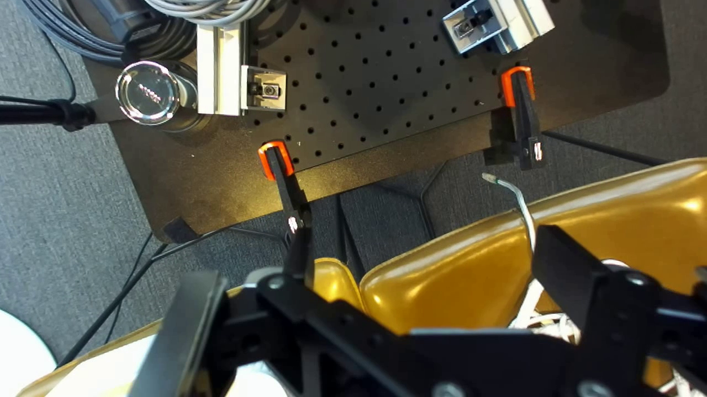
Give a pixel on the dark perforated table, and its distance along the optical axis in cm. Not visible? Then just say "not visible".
(364,82), 45.0 centimeters

